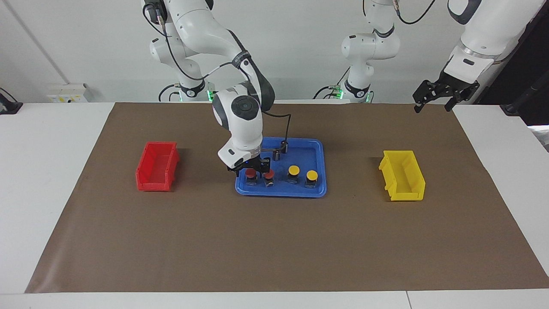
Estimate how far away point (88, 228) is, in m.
0.88
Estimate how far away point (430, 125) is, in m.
1.19
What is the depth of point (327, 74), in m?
1.89
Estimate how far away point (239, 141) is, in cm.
70.8
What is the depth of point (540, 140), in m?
1.17
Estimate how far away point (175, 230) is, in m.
0.89
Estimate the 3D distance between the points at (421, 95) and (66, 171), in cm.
123.9
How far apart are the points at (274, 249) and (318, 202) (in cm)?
23.3
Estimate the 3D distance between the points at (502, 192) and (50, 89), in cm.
265.1
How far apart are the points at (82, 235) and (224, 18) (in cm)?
129.6
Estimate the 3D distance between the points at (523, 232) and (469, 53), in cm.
74.4
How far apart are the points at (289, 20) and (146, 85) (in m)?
1.11
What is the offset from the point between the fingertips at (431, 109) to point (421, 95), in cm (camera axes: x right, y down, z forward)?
-7.0, -2.4, -7.2
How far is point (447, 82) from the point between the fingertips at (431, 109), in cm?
12.8
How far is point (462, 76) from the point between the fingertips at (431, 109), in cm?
20.4
